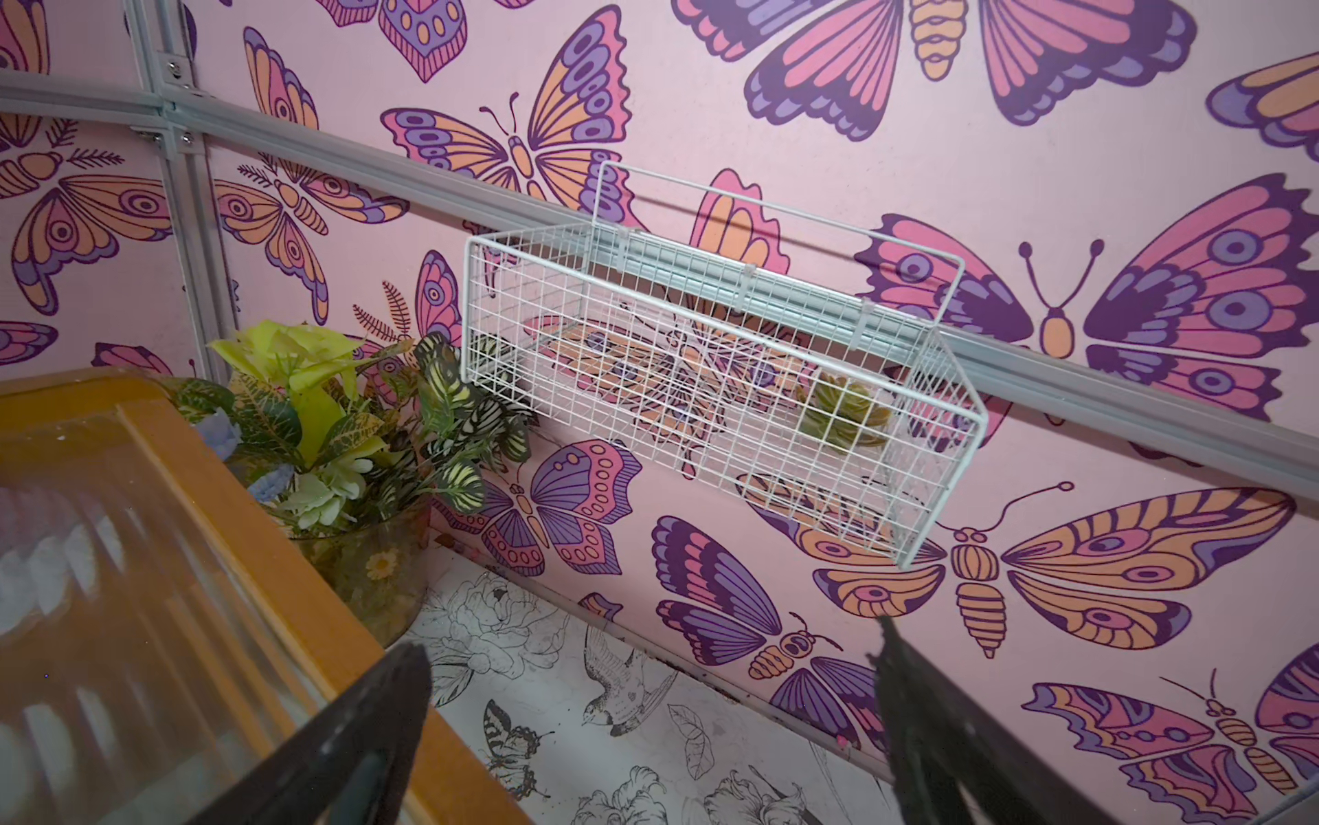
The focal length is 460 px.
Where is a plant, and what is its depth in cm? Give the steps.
Pixel: (336, 454)
Endpoints: (337, 534), (352, 339)
Apparent size = sqrt((352 - 337)^2 + (534 - 339)^2) = 196 px
Actual size: about 15.8 cm
Distance from the camera = focal length * actual size / apparent size = 460 * 15.8 / 196 = 37.1 cm
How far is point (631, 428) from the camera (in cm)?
48.0
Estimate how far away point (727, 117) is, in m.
0.356
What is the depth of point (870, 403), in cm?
30.9
